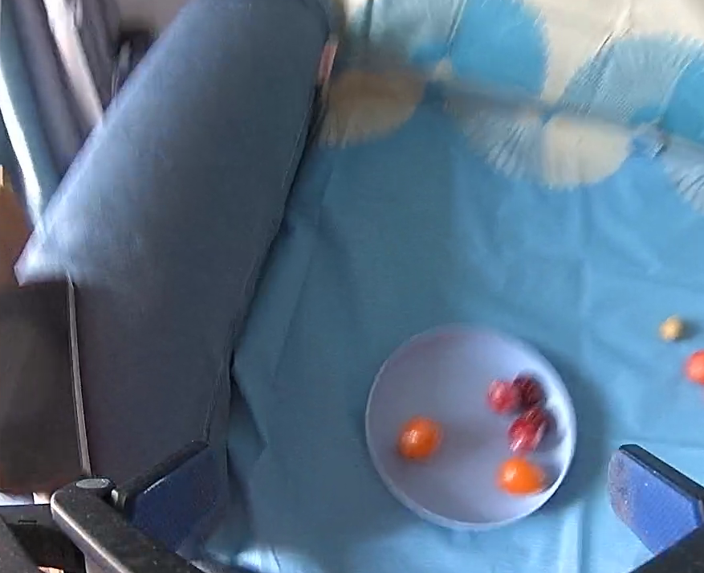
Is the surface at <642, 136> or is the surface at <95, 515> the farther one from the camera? the surface at <642, 136>
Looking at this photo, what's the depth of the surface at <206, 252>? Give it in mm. 504 mm
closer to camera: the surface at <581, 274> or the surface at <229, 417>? the surface at <229, 417>
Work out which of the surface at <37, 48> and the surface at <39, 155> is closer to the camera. the surface at <37, 48>
